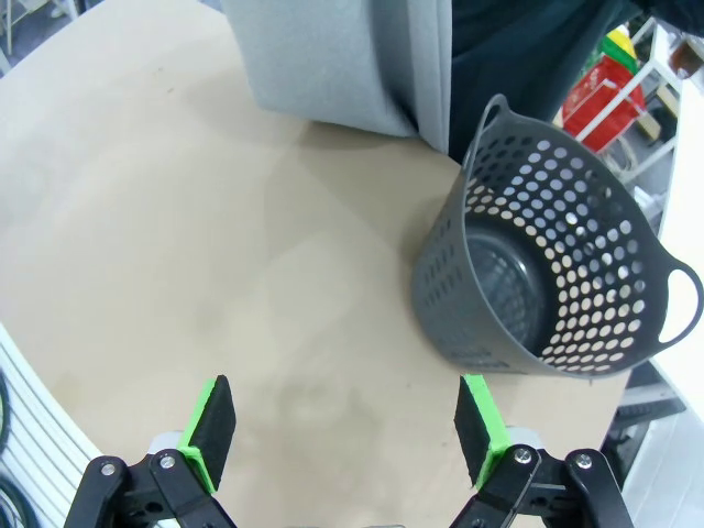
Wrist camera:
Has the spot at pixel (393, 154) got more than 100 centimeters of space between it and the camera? no
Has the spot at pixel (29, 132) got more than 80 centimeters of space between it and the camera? no
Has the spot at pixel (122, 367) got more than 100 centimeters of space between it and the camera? no
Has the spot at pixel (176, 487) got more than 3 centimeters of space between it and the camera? yes
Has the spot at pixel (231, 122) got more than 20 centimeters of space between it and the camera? yes
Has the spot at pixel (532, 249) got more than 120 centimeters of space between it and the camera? no
